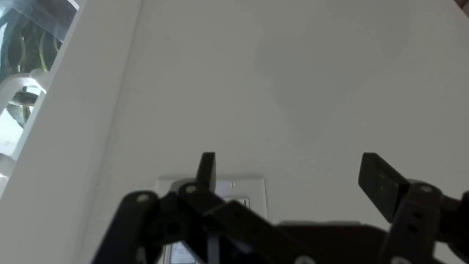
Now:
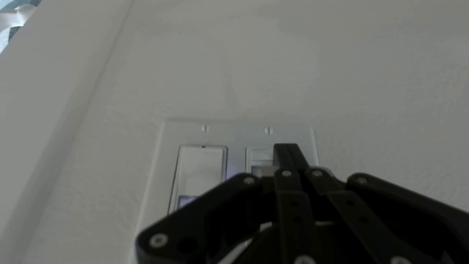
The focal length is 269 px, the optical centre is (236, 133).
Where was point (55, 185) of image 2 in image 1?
[86, 234]
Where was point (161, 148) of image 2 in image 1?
hidden
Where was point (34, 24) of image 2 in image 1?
[51, 99]
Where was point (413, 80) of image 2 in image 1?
[341, 132]
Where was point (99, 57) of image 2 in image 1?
[105, 125]
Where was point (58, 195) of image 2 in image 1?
[90, 241]
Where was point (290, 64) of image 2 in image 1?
[250, 123]
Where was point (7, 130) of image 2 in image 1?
[47, 195]
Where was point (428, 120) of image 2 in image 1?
[346, 167]
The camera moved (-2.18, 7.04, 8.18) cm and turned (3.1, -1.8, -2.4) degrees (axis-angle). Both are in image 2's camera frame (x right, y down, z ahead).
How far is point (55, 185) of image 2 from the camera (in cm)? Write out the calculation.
Same point in image 1: (86, 234)
Lens distortion: small
Without the rotation = (86, 234) rotated by (-3.1, 1.8, 2.4) degrees = (89, 243)
Disparity in y = 243 - 185 = 58 px
Pixels from centre = 243 - 133 = 110 px
Depth = (focal length × move down - pixels from centre × move ahead) / disparity = (269 × 7.04 - 110 × 8.18) / 58 = (1893.76 - 899.8) / 58 = 993.96 / 58 = 17.1 cm
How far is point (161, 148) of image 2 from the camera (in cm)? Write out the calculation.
Same point in image 1: hidden, so can't triangulate
Estimated depth ≈ 18.7 cm
